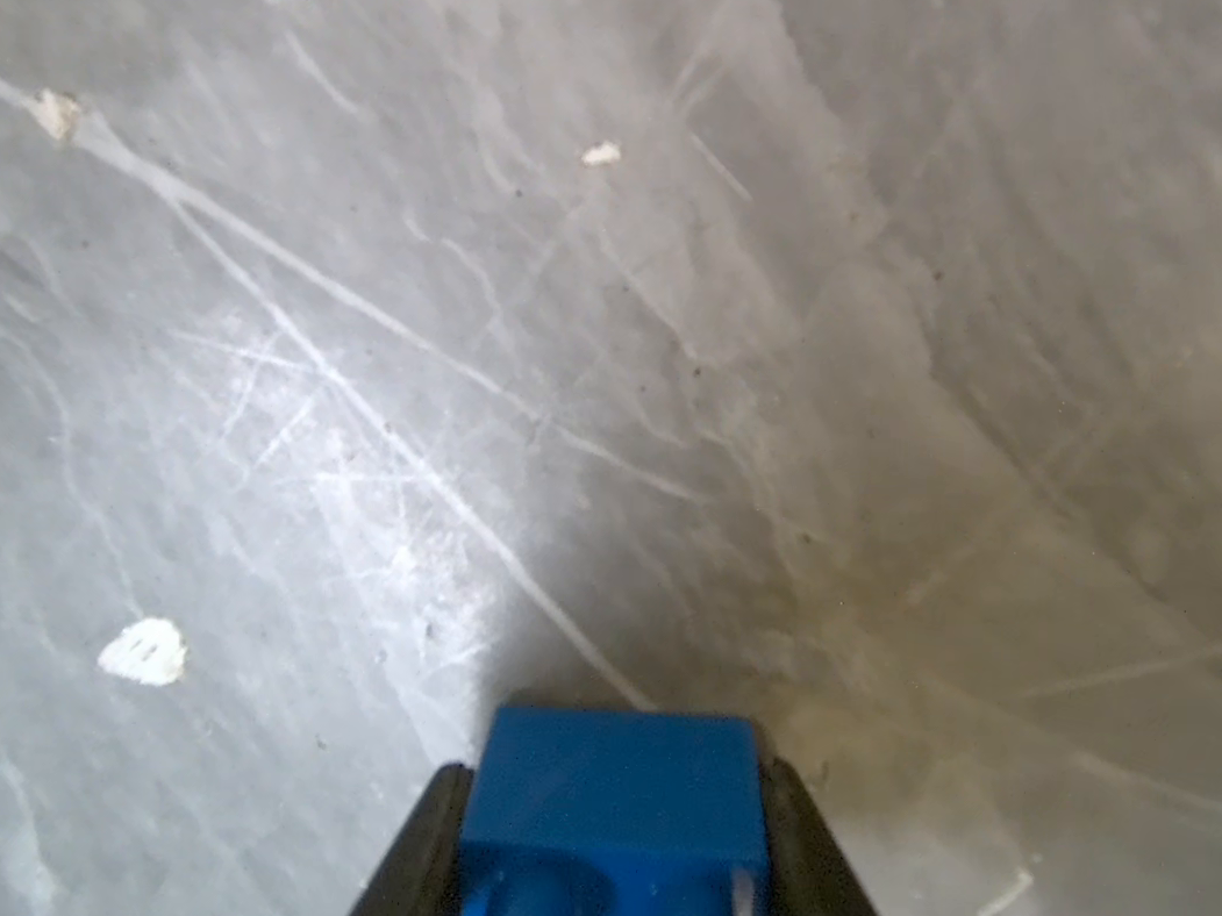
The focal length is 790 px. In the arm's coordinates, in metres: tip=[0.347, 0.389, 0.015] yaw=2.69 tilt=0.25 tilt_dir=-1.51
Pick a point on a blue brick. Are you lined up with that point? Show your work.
Blue brick: at (615, 815)
Spot straight below the gripper: (600, 804)
Gap right in the picture ≈ 0.003 m
Gap up in the picture ≈ 0.009 m
Picture right, in the arm's axes = (cos(yaw), sin(yaw)) = (cos(2.69), sin(2.69)) = (-0.900, 0.436)
Picture up, in the arm's axes = (-sin(yaw), cos(yaw)) = (-0.436, -0.900)
Move = gap right · picture right + gap up · picture up = 0.003 · (-0.900, 0.436) + 0.009 · (-0.436, -0.900) = (-0.007, -0.007) m
Goal = tip + move = (0.347, 0.389) + (-0.007, -0.007) = (0.340, 0.382) m
Distance to move = √((-0.007)² + (-0.007)²) = 0.010 m
Lined up (within 0.02 m)? 0.010 < 0.02, so yes
